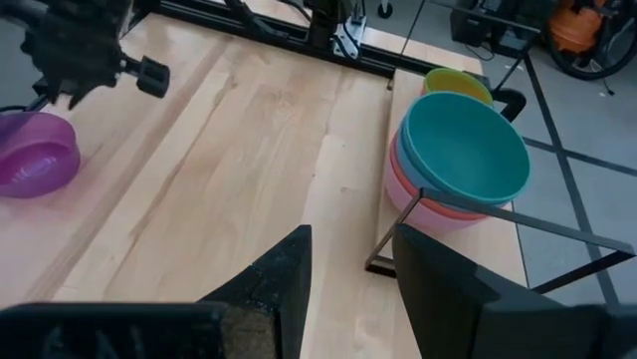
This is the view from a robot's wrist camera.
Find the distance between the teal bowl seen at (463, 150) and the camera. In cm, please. 41.6
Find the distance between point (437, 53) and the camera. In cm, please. 77.8
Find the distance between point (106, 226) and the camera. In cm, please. 39.5
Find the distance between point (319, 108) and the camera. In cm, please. 59.1
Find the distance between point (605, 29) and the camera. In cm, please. 249.8
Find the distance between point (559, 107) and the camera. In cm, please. 232.1
